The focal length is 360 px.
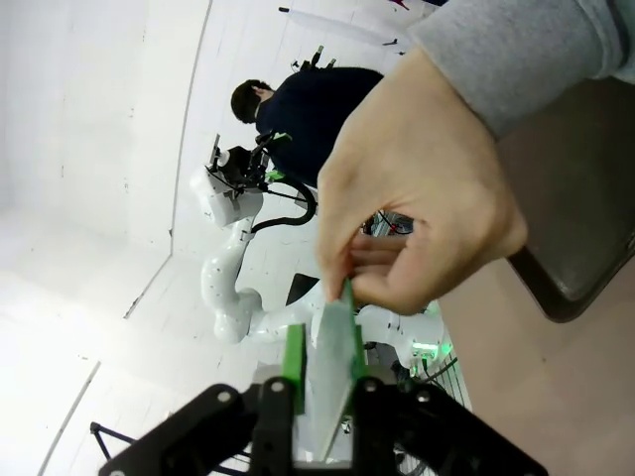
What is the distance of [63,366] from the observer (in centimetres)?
220.8

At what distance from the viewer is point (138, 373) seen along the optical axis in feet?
8.161

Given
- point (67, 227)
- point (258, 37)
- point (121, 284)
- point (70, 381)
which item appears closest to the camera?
point (70, 381)

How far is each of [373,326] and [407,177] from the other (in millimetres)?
883

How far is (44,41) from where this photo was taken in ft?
8.158

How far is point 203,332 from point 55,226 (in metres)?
2.345

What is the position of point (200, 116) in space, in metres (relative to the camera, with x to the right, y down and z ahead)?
(-1.075, -1.216, 3.039)

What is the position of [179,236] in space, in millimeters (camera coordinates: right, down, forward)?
(-1509, -119, 3712)

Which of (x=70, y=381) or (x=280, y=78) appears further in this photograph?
(x=280, y=78)

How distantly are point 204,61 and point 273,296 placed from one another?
2.537m

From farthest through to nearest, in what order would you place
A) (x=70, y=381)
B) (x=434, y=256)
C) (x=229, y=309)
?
(x=70, y=381) > (x=229, y=309) > (x=434, y=256)

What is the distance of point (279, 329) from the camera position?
1055 millimetres

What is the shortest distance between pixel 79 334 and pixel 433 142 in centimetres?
325.7

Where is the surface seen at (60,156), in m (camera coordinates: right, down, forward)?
(-2.879, -1.024, 3.166)

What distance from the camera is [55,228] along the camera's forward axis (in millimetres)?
3415

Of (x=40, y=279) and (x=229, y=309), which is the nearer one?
(x=229, y=309)

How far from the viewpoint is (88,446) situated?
1805 mm

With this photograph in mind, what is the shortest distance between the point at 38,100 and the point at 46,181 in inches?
38.96

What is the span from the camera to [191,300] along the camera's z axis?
3378 millimetres

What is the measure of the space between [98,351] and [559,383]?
10.095 ft

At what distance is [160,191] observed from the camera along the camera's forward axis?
3.425 meters

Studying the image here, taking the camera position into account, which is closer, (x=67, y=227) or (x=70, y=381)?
(x=70, y=381)

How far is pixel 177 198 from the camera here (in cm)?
348.4
